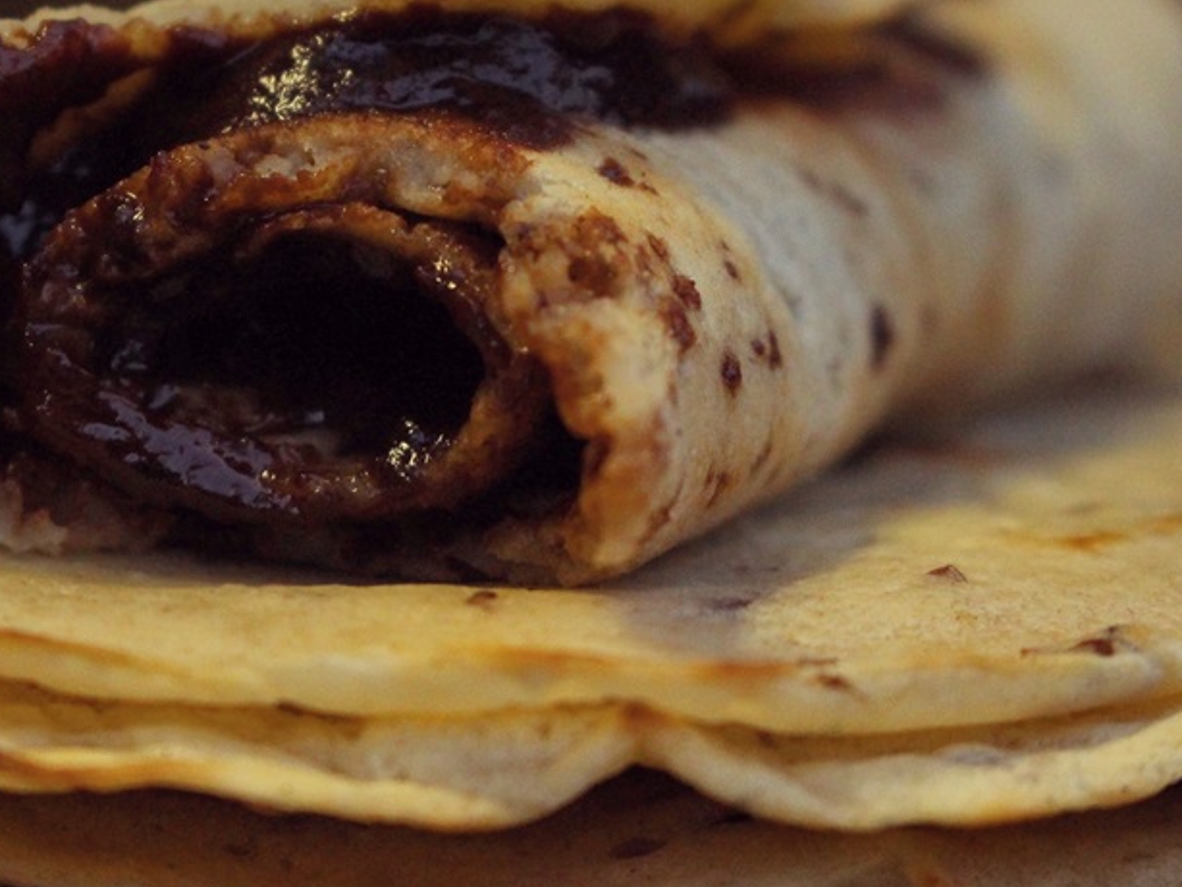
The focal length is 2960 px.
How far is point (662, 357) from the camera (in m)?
0.153
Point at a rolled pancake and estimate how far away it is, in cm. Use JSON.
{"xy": [477, 234], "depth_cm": 15.9}
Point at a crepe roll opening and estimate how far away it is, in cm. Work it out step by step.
Location: (280, 363)
Opposite edges: (26, 340), (546, 386)
Size in pixels = √((546 − 26)² + (386 − 340)²) = 522 px
True size ≈ 2.9 cm
Distance from the camera = focal length × true size / size in pixels = 2960 × 2.9 / 522 = 16.4 cm
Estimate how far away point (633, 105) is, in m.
0.176
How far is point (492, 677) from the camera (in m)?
0.145
